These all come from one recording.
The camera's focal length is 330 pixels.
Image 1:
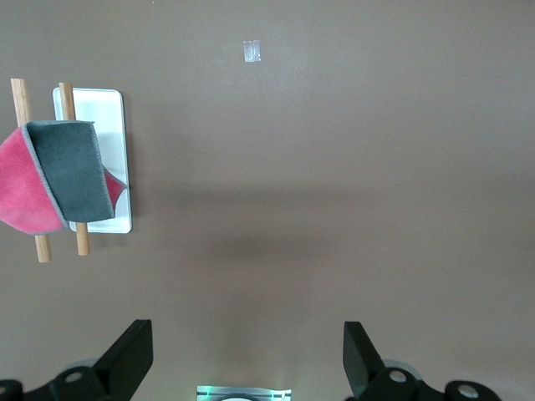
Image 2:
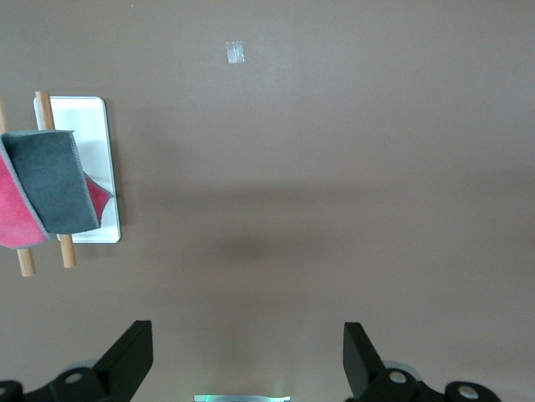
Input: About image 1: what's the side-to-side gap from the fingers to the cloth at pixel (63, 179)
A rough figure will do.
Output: left by 255mm
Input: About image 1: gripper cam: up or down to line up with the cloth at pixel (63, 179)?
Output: up
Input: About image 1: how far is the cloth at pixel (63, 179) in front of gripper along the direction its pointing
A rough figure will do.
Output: 253mm
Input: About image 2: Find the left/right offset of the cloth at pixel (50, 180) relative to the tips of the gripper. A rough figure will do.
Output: left by 265mm
